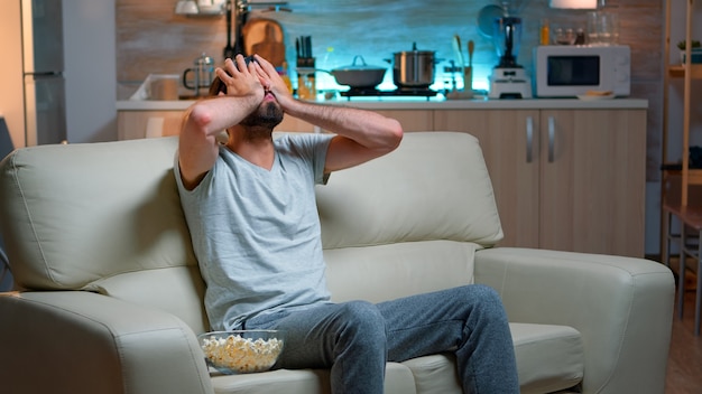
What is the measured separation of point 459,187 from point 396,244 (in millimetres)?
283

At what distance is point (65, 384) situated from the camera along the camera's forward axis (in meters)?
2.45

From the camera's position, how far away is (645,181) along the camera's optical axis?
18.6 ft

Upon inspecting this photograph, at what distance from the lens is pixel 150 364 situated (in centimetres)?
221

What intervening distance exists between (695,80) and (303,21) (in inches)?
86.4

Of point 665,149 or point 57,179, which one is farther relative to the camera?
point 665,149

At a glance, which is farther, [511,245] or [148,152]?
[511,245]

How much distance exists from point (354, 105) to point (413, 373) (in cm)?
307

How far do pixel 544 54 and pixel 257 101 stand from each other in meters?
3.30

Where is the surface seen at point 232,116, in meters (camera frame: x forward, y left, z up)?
(2.75, 0.30, 0.20)

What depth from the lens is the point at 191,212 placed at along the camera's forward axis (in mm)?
2787

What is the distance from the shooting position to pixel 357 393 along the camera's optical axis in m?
2.41

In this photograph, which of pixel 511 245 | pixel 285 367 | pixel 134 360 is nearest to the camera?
pixel 134 360

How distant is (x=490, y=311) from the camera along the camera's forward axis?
106 inches

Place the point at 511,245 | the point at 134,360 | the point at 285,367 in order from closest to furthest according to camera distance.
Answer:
the point at 134,360, the point at 285,367, the point at 511,245

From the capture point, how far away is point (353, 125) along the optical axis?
2963 mm

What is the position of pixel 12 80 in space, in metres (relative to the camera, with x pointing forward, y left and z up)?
(4.93, 1.52, 0.53)

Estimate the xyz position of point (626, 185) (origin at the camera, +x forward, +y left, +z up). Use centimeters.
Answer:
(558, -140, 6)

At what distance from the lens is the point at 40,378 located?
2.56m

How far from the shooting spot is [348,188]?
127 inches

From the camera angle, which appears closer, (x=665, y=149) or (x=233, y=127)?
(x=233, y=127)

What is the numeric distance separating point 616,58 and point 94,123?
2.87 m

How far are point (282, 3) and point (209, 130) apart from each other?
11.6 ft
